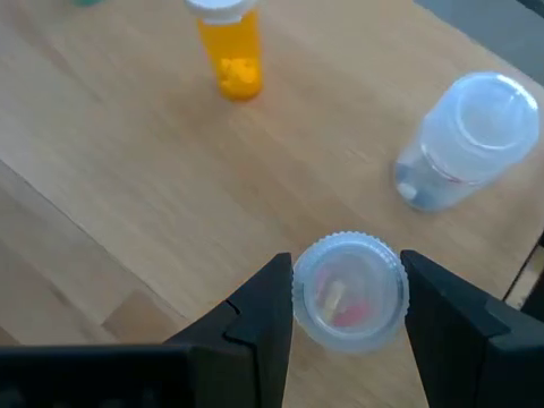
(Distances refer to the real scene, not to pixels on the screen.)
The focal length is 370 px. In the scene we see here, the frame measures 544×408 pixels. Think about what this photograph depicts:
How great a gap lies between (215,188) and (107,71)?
0.08 metres

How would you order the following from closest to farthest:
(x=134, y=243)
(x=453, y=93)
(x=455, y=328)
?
(x=455, y=328) → (x=453, y=93) → (x=134, y=243)

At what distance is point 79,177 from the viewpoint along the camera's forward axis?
17.2 cm

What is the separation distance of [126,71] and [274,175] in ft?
0.29

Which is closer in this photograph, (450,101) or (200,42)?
(450,101)

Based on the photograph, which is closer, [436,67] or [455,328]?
[455,328]

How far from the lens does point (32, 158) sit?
0.17 m

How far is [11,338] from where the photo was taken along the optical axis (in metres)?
0.30

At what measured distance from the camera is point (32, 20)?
7.62 inches

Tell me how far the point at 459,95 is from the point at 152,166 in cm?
12.9

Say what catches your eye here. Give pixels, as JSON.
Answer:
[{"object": "clear bottle", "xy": [349, 290]}]

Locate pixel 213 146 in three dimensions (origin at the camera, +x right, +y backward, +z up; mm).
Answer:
(-26, -172, 26)

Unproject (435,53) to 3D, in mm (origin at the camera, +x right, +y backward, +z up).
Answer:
(83, -178, 77)

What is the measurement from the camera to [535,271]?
0.485ft

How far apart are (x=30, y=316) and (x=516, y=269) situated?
0.33 m

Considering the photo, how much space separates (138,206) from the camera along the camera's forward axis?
6.57 inches

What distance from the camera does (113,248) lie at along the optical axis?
0.16m

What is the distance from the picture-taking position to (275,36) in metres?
0.18
